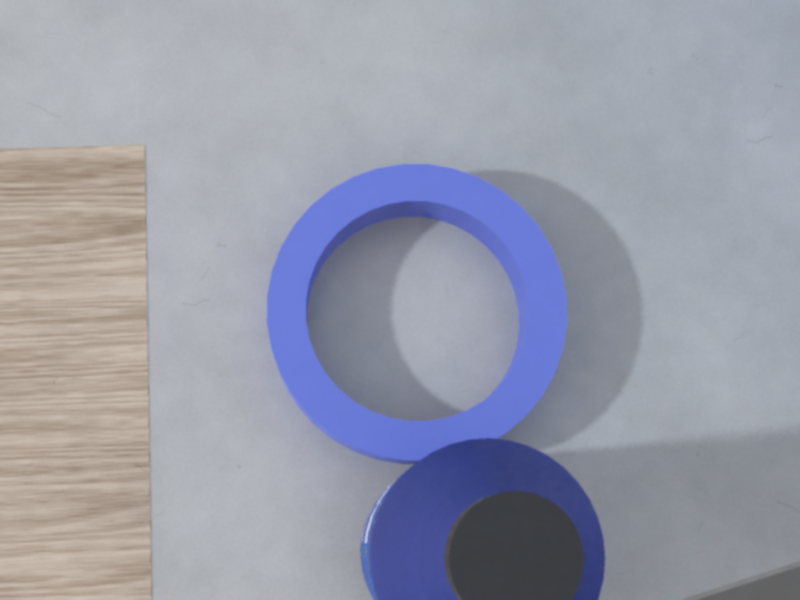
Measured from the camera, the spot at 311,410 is 17.9 in away.
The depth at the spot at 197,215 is 19.3 in.
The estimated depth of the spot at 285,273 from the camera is 18.2 in.
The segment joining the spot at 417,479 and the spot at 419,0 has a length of 8.8 in.
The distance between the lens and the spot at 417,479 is 13.8 in.
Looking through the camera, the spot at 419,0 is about 20.0 in away.
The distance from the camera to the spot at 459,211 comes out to 18.6 in.
